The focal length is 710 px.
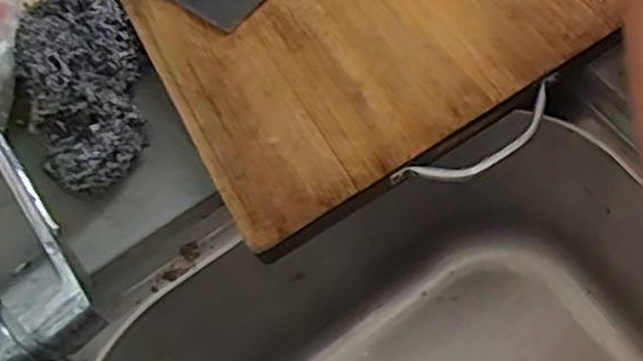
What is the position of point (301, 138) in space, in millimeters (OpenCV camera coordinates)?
(-9, -22, 375)

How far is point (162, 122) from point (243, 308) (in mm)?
133

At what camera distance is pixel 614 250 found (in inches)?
18.05

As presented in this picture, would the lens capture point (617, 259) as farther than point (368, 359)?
No

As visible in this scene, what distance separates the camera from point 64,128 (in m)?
0.41

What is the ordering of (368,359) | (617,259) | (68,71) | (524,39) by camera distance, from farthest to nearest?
(368,359), (617,259), (68,71), (524,39)

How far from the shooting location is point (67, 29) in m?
0.42

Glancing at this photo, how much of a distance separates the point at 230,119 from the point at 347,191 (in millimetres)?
79

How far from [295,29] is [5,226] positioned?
0.19 m

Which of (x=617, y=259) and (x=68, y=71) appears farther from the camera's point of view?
(x=617, y=259)

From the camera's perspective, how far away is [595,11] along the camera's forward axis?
360 mm

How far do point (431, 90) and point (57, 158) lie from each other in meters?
0.20

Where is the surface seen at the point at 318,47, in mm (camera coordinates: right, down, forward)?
(-1, -75, 399)

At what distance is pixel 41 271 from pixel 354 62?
0.577 ft

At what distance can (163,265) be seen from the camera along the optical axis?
41.3 centimetres

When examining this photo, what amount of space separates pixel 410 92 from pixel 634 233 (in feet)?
0.56

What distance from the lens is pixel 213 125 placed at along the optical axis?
393mm

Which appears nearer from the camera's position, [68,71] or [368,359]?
[68,71]

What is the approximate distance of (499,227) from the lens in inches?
21.35

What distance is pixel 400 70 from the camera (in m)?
0.38

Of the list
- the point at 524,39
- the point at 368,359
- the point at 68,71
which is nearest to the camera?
the point at 524,39

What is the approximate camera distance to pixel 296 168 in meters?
0.37

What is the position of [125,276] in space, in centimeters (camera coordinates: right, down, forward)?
(-9.8, 4.7, 40.3)
